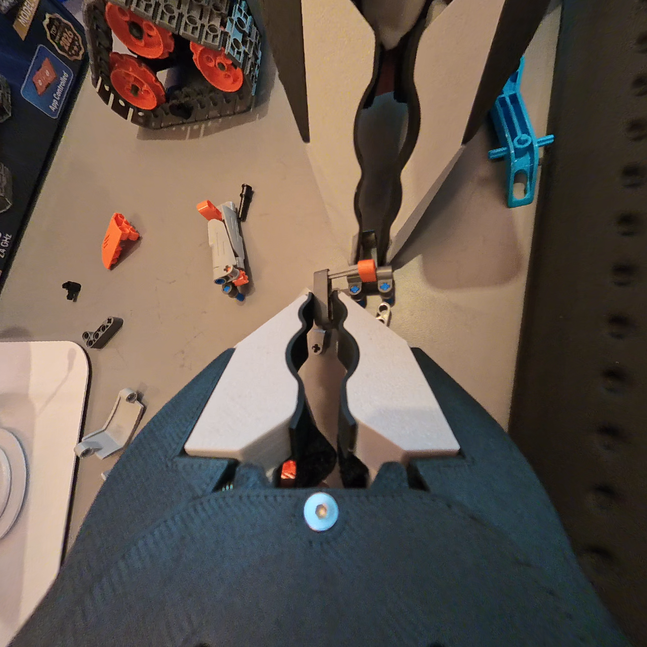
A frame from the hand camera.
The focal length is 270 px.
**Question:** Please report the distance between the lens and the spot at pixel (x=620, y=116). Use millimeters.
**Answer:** It's roughly 119 millimeters from the lens.

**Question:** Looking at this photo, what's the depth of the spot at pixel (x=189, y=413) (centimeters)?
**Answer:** Roughly 7.2 centimeters.

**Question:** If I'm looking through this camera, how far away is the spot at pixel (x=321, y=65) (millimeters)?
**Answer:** Estimated at 97 millimeters.

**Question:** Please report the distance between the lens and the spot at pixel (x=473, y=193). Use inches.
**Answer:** That's 6.0 inches.

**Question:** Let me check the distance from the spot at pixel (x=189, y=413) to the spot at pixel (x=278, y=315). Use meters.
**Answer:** My estimate is 0.052 meters.

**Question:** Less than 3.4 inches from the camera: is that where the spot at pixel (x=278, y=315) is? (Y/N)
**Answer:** N

